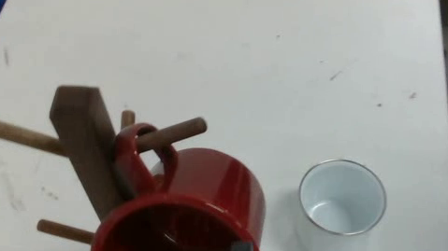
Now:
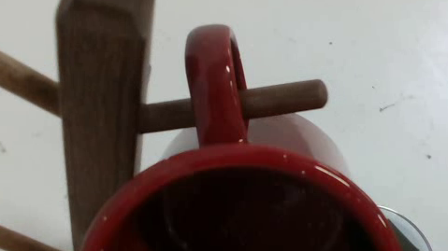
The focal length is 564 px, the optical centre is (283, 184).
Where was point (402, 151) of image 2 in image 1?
[356, 107]
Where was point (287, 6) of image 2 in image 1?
[236, 17]
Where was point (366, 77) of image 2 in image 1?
[314, 56]
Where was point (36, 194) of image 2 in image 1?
[87, 222]
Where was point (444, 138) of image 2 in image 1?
[389, 86]
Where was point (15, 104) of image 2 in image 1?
[53, 161]
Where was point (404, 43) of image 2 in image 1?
[340, 15]
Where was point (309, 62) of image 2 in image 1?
[264, 57]
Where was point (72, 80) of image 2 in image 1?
[81, 157]
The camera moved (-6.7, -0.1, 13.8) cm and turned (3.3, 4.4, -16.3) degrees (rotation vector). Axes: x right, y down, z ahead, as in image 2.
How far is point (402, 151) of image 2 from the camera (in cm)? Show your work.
Match in image 1: (356, 107)
Lens distortion: small
Corrected for the turn = (356, 107) rotated by (-3.3, -4.4, 16.3) degrees = (326, 157)
Shift in x = 326 - 402 = -76 px
Pixels from centre = 326 - 283 = 43 px
Depth = (focal length * move right - pixels from centre * move ahead) / shift = (564 * (-6.7) - 43 * 13.8) / (-76) = (-3778.8 - 593.4) / (-76) = -4372.2 / (-76) = 57.5 cm
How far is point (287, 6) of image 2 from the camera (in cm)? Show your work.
Match in image 1: (236, 17)
Lens distortion: small
Corrected for the turn = (236, 17) rotated by (-3.3, -4.4, 16.3) degrees = (238, 38)
Shift in x = 238 - 287 = -49 px
Pixels from centre = 238 - 283 = -45 px
Depth = (focal length * move right - pixels from centre * move ahead) / shift = (564 * (-6.7) - (-45) * 13.8) / (-49) = (-3778.8 - (-621)) / (-49) = -3157.8 / (-49) = 64.4 cm
